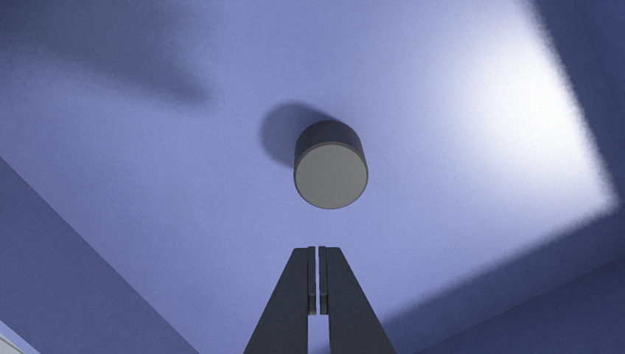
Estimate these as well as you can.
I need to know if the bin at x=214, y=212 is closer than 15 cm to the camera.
No
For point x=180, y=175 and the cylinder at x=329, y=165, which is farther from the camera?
point x=180, y=175
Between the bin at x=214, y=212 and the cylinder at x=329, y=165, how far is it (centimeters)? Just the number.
7.3
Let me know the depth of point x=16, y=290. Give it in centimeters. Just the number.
20.4
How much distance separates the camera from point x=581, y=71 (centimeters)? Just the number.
21.8
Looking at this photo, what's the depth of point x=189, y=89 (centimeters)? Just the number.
22.0
